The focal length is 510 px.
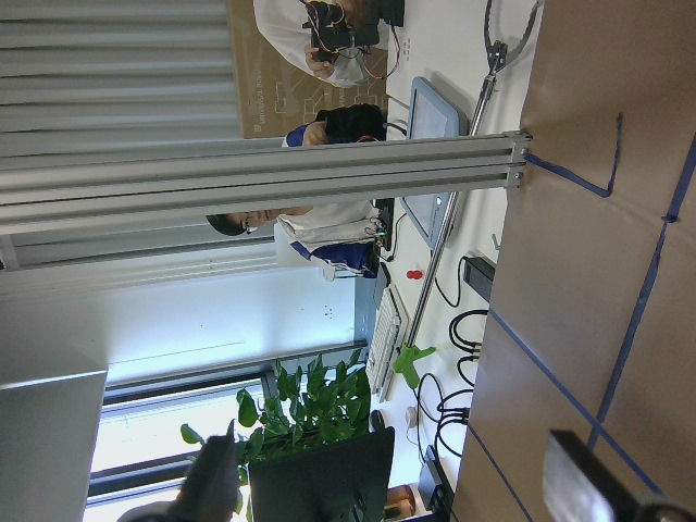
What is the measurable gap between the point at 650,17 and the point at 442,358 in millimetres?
796

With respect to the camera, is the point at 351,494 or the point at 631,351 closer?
the point at 631,351

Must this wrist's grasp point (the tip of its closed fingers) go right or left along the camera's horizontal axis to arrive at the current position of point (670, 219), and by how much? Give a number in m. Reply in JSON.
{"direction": "right", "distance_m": 0.267}

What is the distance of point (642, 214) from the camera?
0.469m

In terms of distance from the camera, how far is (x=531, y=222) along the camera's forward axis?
2.066 ft

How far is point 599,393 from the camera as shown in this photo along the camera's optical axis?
1.813ft

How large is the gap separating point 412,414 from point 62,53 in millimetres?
2900

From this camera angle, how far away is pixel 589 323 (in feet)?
1.817

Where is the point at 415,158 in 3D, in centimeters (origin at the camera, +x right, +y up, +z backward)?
(7.4, 11.7, -57.3)

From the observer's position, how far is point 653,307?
1.541 ft

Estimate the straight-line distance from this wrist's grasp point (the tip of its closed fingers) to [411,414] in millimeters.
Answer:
1223

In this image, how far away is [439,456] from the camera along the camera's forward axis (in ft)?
3.792

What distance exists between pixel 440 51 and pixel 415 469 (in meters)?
1.025

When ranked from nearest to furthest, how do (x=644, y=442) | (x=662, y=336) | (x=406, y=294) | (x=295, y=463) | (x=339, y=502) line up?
(x=662, y=336), (x=644, y=442), (x=295, y=463), (x=339, y=502), (x=406, y=294)

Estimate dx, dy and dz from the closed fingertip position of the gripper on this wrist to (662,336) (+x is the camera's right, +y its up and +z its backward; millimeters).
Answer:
(275, -12, -303)

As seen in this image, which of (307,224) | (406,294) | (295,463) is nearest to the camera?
(295,463)

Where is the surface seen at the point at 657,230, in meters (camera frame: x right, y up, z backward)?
(0.276, 0.028, -0.454)

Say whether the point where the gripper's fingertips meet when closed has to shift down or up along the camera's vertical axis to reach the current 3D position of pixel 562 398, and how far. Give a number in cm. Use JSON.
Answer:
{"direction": "down", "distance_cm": 11.0}

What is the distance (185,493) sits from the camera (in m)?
0.113

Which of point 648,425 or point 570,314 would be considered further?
point 570,314

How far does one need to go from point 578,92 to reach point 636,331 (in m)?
0.250

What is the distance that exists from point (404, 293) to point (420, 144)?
746 millimetres

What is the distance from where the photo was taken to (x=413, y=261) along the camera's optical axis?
1.186 m

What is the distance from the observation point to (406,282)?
1.265 m

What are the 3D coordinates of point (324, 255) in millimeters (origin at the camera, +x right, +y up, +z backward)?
(-88, 21, -1727)

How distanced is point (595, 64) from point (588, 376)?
0.331 meters

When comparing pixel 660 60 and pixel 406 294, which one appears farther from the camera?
pixel 406 294
